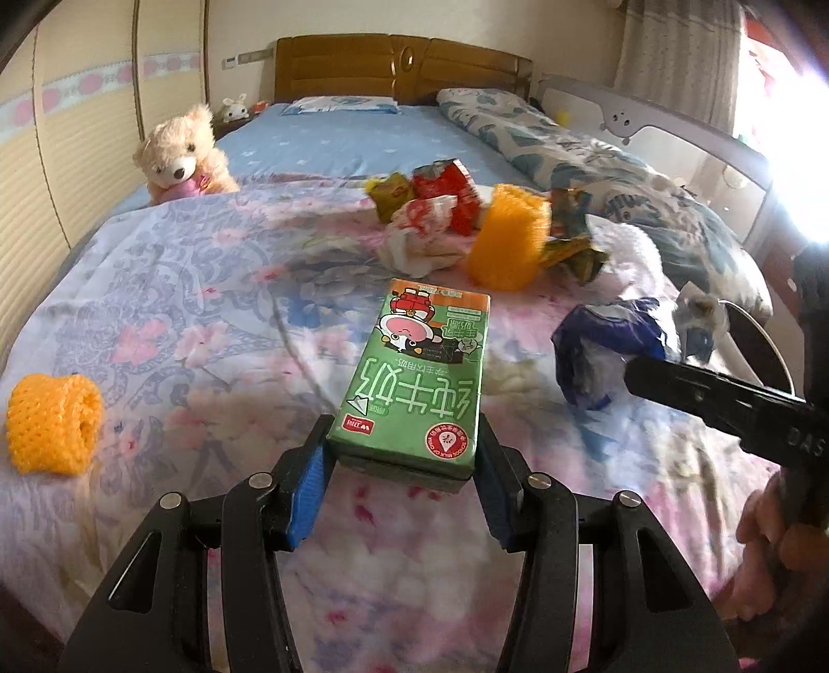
Check whether the width of the green milk carton @ 418,373 is under 0.032 metres. Write 1 for yes and 0 for no.
Answer:
0
the white crumpled bag @ 418,235 or the teddy bear @ 178,155 nearer to camera
Answer:
white crumpled bag
How far is the green milk carton @ 418,373 from where the picture was taken, in meters?
Answer:
0.11
